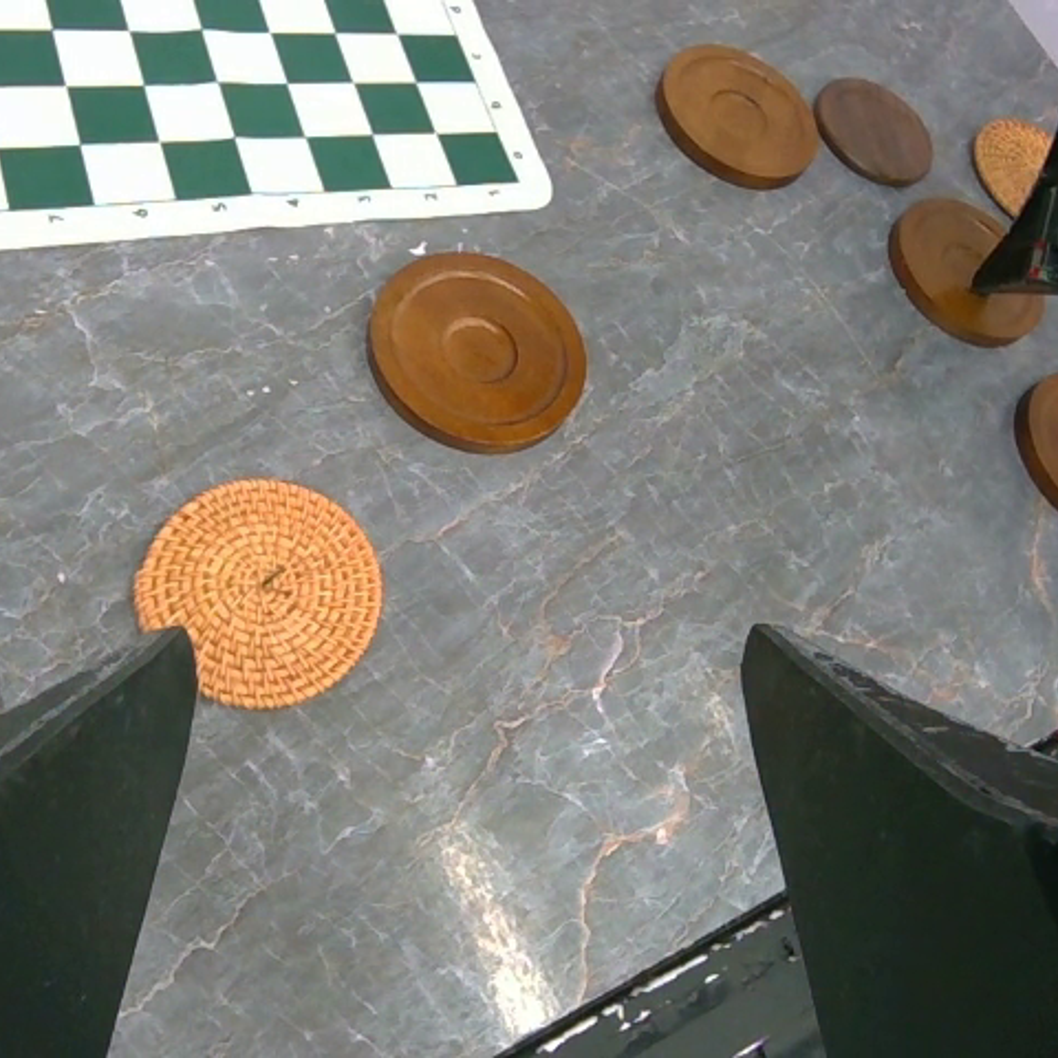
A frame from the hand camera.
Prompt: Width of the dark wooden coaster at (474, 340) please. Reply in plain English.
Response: To fit around the dark wooden coaster at (474, 340), the fingers should spread 4.2 inches.

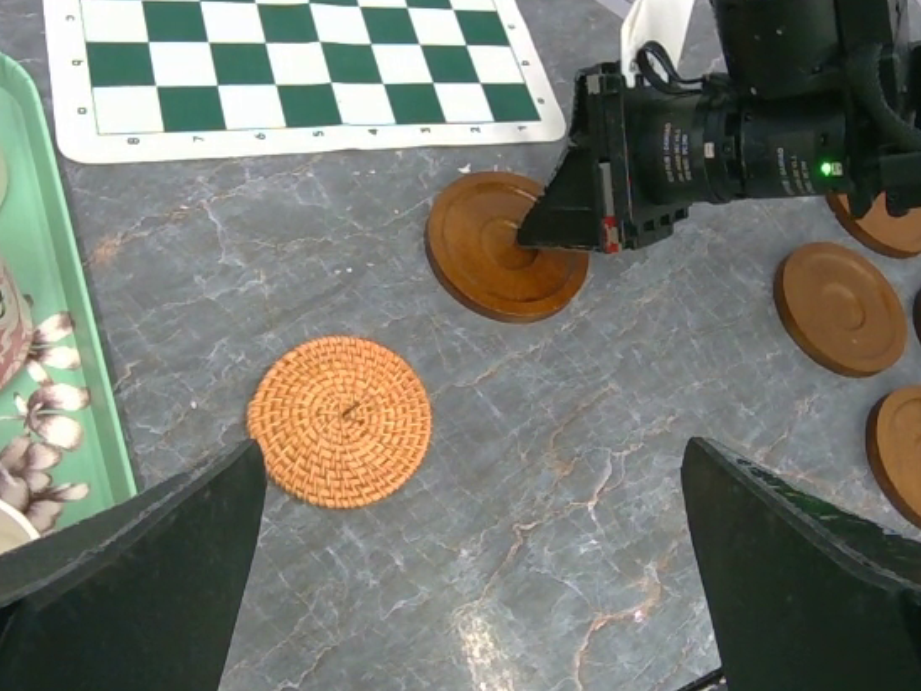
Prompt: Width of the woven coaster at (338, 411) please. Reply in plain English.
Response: To fit around the woven coaster at (338, 411), the fingers should spread 3.8 inches.

